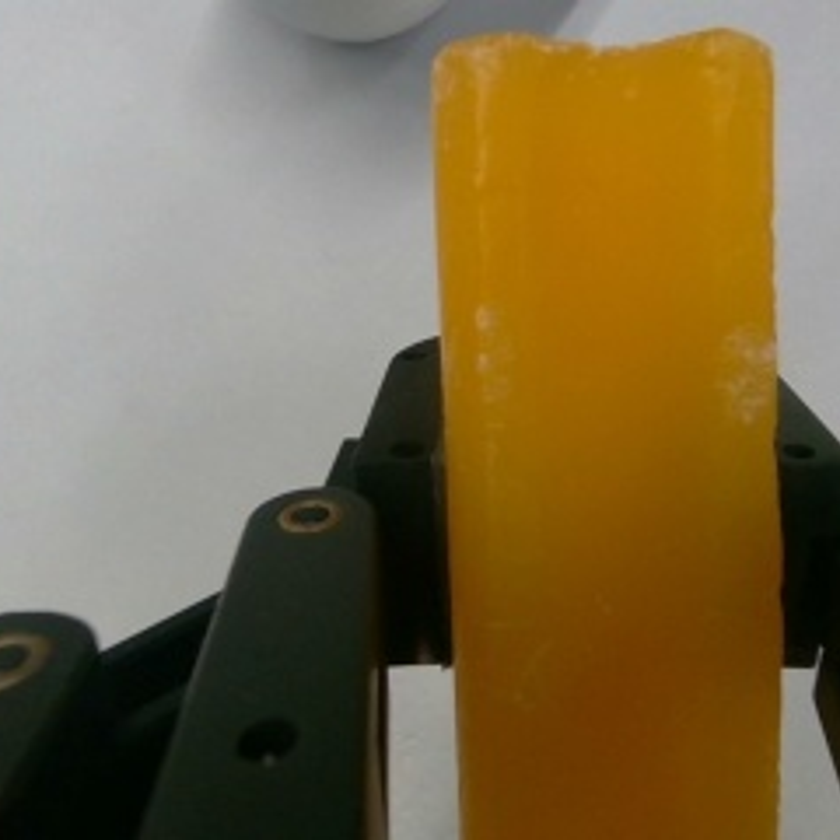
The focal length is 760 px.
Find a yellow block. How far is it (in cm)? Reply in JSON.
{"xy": [600, 145], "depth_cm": 7.3}
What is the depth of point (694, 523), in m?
0.075
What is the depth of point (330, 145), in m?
0.219
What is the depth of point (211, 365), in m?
0.211
